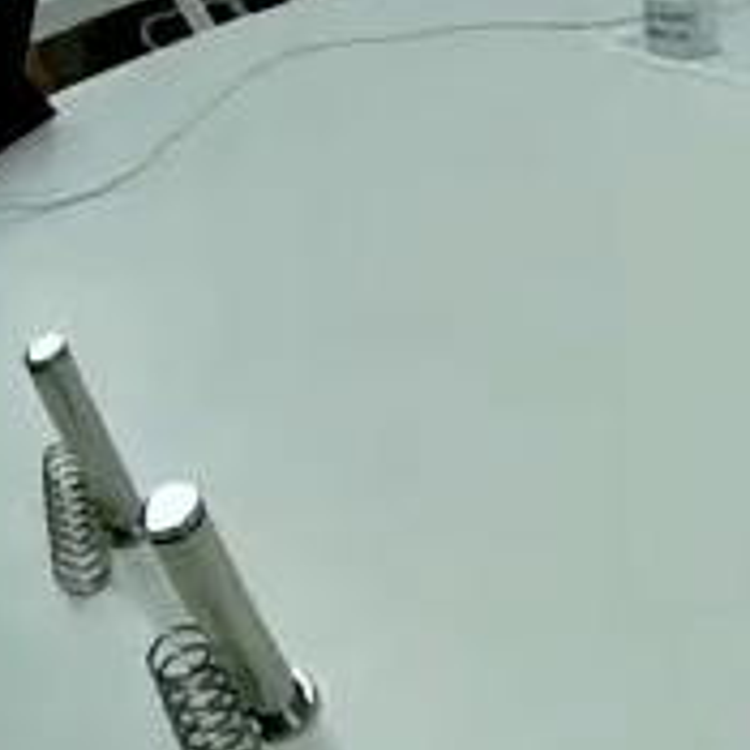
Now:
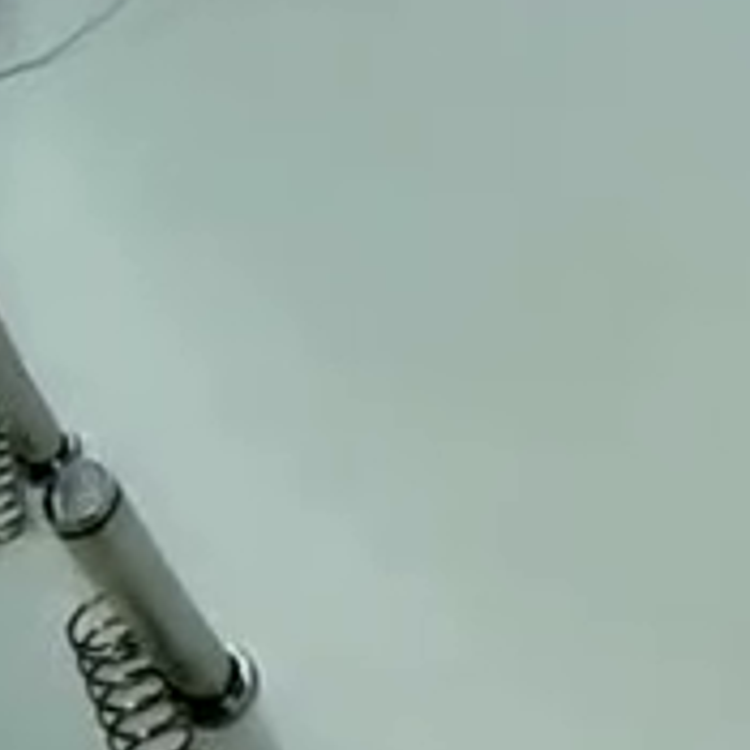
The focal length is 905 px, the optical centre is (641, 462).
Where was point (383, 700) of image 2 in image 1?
[434, 713]
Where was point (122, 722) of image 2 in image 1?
[194, 734]
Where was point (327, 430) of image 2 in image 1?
[383, 493]
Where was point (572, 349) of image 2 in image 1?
[601, 417]
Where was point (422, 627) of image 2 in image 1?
[469, 651]
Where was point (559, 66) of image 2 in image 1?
[584, 178]
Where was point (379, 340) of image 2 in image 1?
[428, 418]
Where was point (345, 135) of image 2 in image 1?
[391, 246]
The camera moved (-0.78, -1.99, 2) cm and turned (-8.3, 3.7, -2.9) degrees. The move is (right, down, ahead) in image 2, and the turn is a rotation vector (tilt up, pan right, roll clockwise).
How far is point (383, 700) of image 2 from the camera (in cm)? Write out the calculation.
Same point in image 1: (434, 713)
Lens distortion: too large to triangulate
Depth by eye ≈ 15.0 cm
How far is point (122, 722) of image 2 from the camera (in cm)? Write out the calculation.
Same point in image 1: (194, 734)
Lens distortion: too large to triangulate
Depth by eye ≈ 13.9 cm
